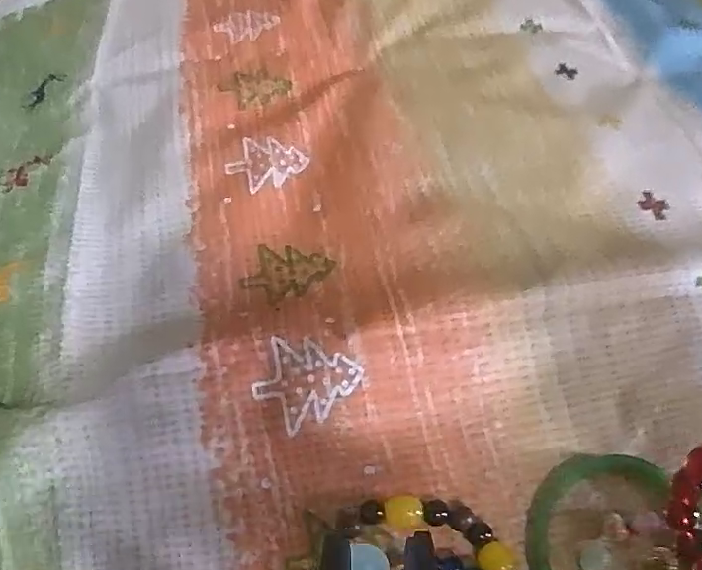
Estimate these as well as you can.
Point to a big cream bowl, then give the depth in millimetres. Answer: There isn't a big cream bowl in this view.
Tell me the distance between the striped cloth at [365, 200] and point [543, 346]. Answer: 112 mm.
